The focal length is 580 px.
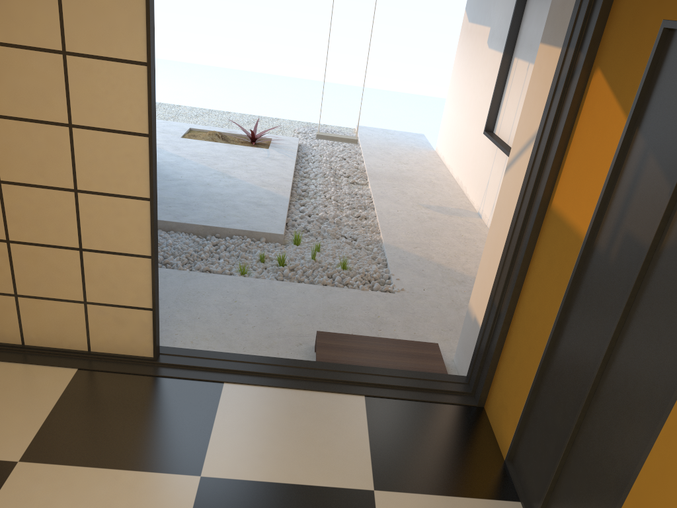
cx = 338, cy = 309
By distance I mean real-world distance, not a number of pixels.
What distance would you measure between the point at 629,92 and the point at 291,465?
5.79ft

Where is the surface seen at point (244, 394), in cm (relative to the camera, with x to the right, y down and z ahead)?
(-43, 39, 266)

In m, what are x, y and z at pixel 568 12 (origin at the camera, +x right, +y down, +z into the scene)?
(0.92, -1.19, 2.34)

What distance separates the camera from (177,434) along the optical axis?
93.5 inches

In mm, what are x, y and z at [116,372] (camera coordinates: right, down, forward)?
(-1017, 291, 2676)

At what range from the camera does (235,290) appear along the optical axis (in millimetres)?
3800

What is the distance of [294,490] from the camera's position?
2.20 m

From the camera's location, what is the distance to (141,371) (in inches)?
106

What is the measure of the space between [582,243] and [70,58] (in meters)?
1.95

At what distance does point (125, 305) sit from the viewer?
263 centimetres

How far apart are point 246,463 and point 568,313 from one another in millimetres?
1342

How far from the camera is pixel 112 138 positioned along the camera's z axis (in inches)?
89.6

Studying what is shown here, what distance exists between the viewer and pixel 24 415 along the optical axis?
7.73 ft

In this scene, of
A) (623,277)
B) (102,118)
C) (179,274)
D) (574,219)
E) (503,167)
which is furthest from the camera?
(503,167)

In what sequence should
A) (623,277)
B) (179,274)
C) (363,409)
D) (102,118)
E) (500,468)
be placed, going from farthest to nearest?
(179,274) > (363,409) > (500,468) > (102,118) > (623,277)

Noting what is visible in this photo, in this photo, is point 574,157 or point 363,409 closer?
point 574,157

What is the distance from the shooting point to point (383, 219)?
5.40 metres

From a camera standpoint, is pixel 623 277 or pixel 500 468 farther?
pixel 500 468

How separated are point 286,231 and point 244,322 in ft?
5.21

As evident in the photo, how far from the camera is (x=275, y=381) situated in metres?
2.77

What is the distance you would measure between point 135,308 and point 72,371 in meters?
0.40

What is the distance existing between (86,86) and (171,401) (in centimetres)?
130

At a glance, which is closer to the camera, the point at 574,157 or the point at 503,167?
the point at 574,157
